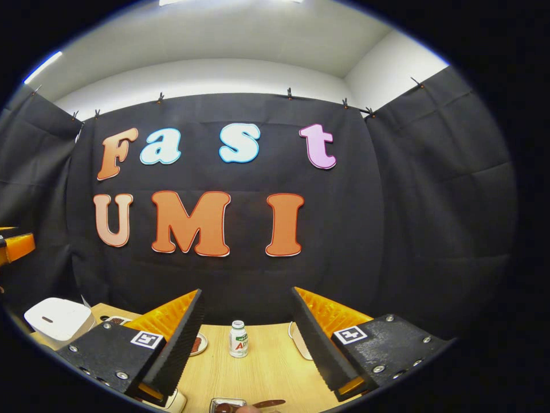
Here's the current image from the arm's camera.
[request] Does the spot at pixel (183, 124) fall at a range of less than 50 centimetres from the camera?
[reply] No
[request] Given 40 centimetres, is the spot at pixel (205, 246) nearer the camera than that?
[reply] No
[request] distance camera the small white bottle seen at (238, 338)
Report lengths in centimeters. Number only.
[reply] 40.4
[request] Say the depth of the spot at pixel (258, 119). Report lengths in centimeters. Number only.
[reply] 84.5
[request] depth from camera for the spot at pixel (176, 284)
Report lengths in centimeters. Number only.
[reply] 69.3
[request] What depth does the camera see the spot at pixel (195, 102) at, in centimeters? Number only.
[reply] 80.6
[request] Need depth of the spot at pixel (109, 101) from the camera. Report lengths in centimeters. Number only.
[reply] 71.8
[request] Using depth, how far is the spot at pixel (197, 167) from the small white bottle seen at (238, 338), in centimeters? Number only.
[reply] 78.4
